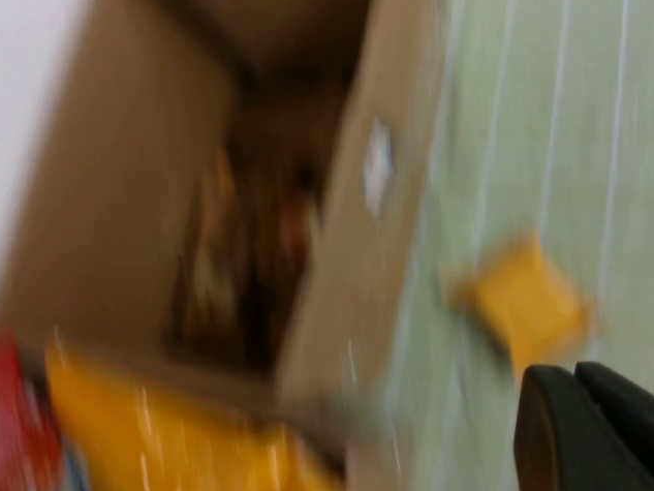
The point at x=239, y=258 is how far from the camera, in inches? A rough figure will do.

Its depth is about 19in.

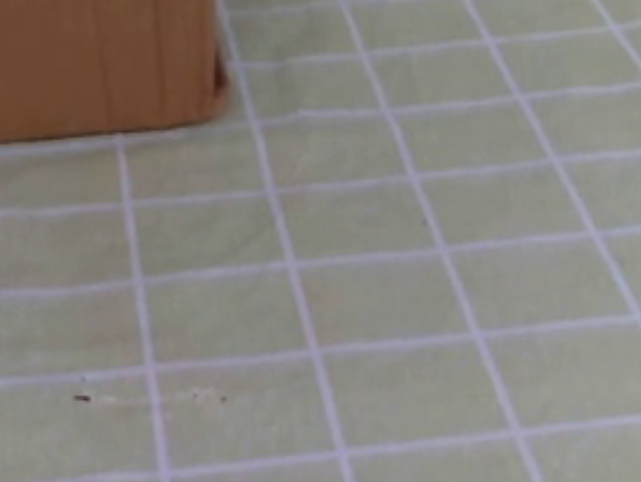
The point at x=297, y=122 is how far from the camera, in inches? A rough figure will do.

Its depth is about 20in.

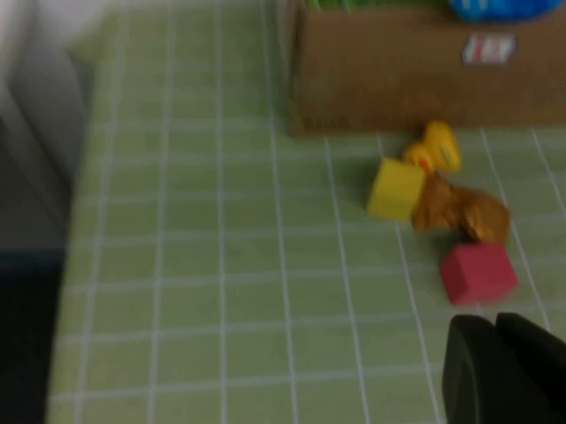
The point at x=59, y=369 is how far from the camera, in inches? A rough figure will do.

Its depth is about 15in.

